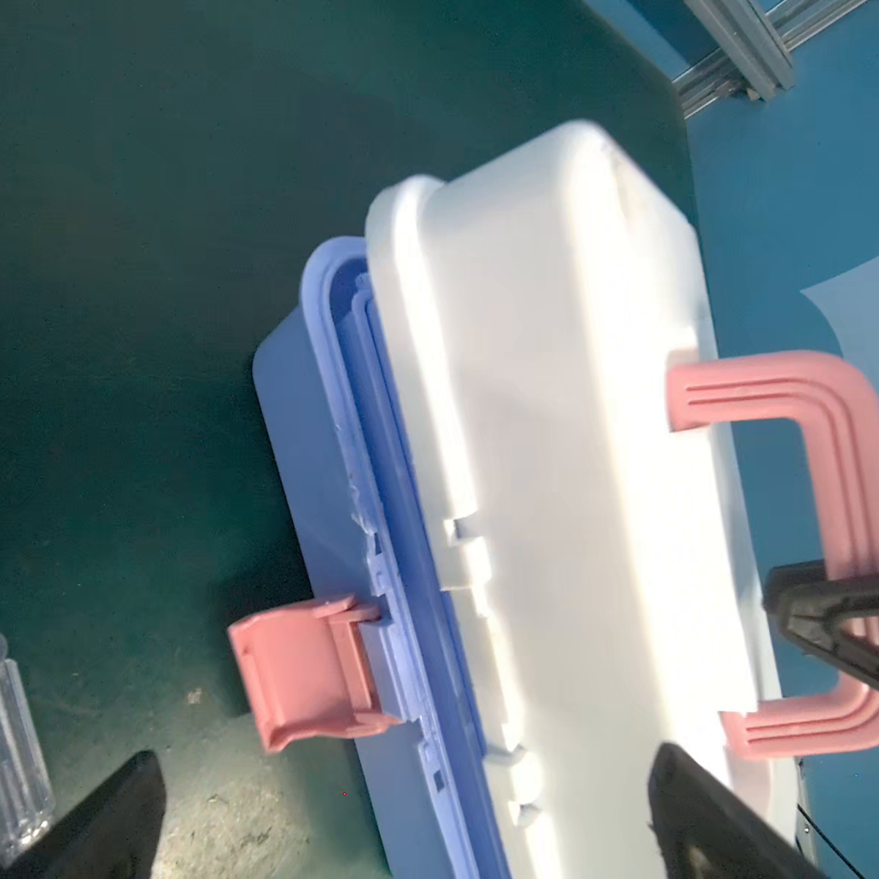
**Question:** The pink latch doesn't move. Which way, right or left, does the pink handle need to travel in the image to reach it?
**Answer:** left

**Question:** The pink latch won't move. To reach it, does the pink handle go up or down in the image?
**Answer:** down

